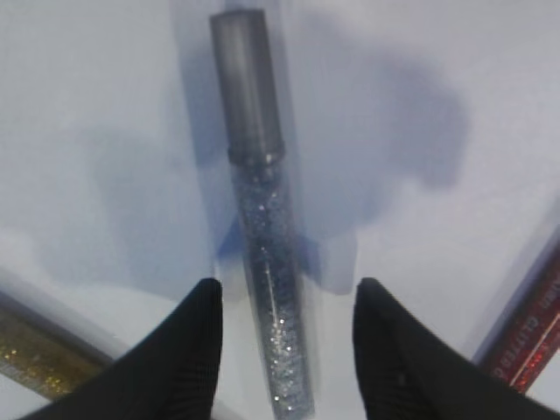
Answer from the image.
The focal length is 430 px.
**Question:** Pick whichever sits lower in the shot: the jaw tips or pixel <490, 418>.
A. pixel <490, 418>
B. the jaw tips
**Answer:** A

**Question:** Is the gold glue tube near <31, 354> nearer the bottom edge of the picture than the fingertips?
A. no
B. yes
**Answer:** B

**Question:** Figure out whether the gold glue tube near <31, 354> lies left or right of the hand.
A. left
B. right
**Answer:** A

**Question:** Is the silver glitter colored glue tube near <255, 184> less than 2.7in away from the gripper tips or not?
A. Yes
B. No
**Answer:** A

